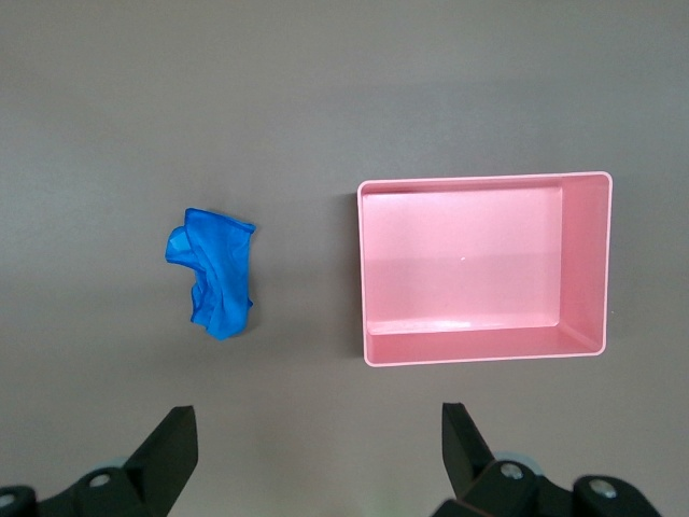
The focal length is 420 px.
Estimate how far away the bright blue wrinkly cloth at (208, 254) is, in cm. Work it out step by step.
Actual size ≈ 17.2 cm
Edge pixels: (207, 330), (210, 212)
Size in pixels = sqrt((210 - 207)^2 + (330 - 212)^2) = 118 px
Depth = focal length * actual size / size in pixels = 420 * 17.2 / 118 = 61.2 cm
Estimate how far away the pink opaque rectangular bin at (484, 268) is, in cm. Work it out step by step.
Actual size ≈ 32.8 cm
Edge pixels: (362, 273), (607, 264)
Size in pixels = sqrt((607 - 362)^2 + (273 - 264)^2) = 245 px
Depth = focal length * actual size / size in pixels = 420 * 32.8 / 245 = 56.2 cm
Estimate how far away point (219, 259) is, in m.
0.591
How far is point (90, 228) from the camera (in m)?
0.614
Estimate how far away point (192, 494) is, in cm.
67.3
